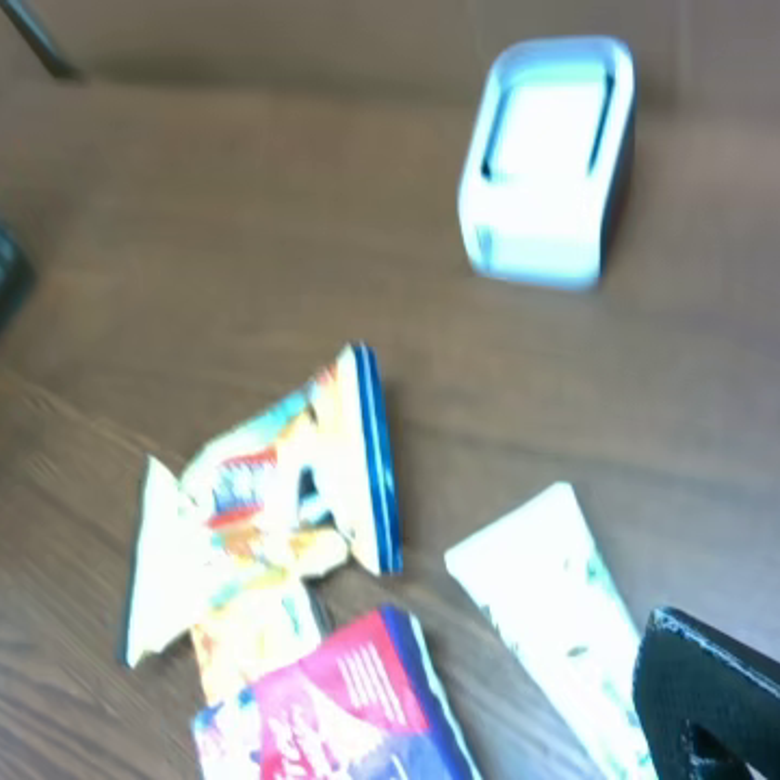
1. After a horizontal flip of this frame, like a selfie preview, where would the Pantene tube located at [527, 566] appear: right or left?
left
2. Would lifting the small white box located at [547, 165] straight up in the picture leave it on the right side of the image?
yes
